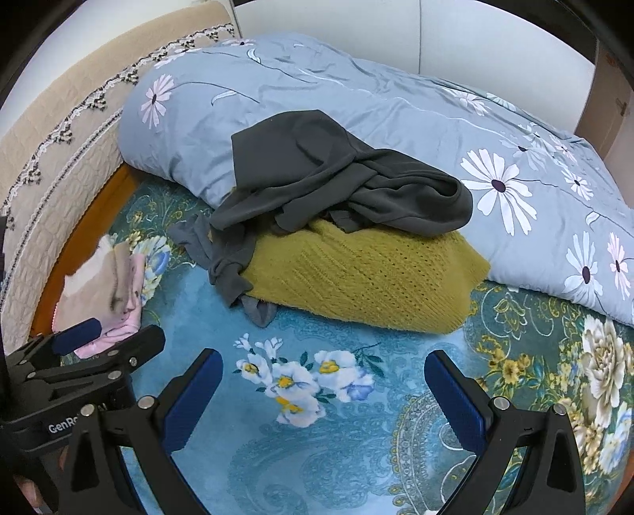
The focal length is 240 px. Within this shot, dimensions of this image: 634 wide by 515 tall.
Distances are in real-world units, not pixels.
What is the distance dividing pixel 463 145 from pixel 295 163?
44.2cm

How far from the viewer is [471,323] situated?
359mm

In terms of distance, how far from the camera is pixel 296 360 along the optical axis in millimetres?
385

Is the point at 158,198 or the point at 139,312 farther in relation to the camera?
the point at 158,198

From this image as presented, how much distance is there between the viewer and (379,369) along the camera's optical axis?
1.168 feet

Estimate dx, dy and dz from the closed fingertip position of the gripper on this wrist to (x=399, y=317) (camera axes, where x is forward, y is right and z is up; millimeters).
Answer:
(195, 108, -19)

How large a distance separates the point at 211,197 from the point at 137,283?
11.31 inches

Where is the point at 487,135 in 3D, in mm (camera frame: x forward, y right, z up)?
(491, 479, 409)

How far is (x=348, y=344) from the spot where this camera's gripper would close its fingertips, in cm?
26.8

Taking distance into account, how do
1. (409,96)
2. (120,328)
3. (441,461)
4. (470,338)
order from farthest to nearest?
(409,96)
(120,328)
(470,338)
(441,461)

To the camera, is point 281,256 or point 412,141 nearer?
point 281,256

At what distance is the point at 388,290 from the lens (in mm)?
321

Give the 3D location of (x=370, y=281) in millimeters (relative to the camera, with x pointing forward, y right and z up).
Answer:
(327, 67, -6)

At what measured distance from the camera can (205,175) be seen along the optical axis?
526mm

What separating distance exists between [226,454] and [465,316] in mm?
453

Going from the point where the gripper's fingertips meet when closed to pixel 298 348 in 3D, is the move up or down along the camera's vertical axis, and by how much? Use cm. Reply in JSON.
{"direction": "down", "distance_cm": 8.1}

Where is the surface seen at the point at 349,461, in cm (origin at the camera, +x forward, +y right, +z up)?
(29.6, 4.5, -28.2)

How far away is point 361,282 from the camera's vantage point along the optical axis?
331mm

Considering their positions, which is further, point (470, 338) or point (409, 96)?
point (409, 96)

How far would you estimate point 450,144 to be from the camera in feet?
1.586

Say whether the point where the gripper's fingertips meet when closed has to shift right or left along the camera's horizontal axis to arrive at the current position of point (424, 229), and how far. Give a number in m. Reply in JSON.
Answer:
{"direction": "right", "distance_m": 0.144}

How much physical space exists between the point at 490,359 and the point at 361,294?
259 mm

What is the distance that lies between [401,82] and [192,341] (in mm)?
1066

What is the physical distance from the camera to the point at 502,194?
39.7 centimetres

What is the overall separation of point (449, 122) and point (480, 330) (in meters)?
0.566

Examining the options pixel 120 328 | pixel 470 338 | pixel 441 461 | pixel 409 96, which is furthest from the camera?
pixel 409 96

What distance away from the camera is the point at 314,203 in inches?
14.59
